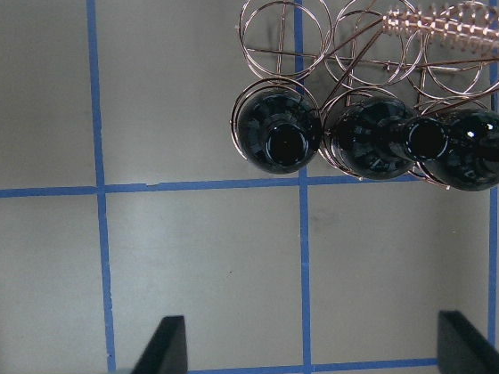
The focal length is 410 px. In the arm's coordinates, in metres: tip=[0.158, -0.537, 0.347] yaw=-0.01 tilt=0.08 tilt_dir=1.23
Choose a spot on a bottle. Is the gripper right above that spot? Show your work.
Bottle: at (279, 127)
Going straight down, the gripper lands at: (282, 213)
Offset right in the picture ≈ -0.009 m
Offset up in the picture ≈ 0.083 m
Picture right, in the arm's axes = (cos(yaw), sin(yaw)) = (cos(-0.01), sin(-0.01)) = (1.000, -0.010)
Picture up, in the arm's axes = (-sin(yaw), cos(yaw)) = (0.010, 1.000)
Move = offset right * picture right + offset up * picture up = -0.009 * (1.000, -0.010) + 0.083 * (0.010, 1.000) = (-0.008, 0.083) m
Goal = tip + move = (0.158, -0.537) + (-0.008, 0.083) = (0.150, -0.454) m
Length of the move = sqrt((-0.008)^2 + 0.083^2) = 0.083 m
Lined up (within 0.02 m)? 0.083 >= 0.02, so no
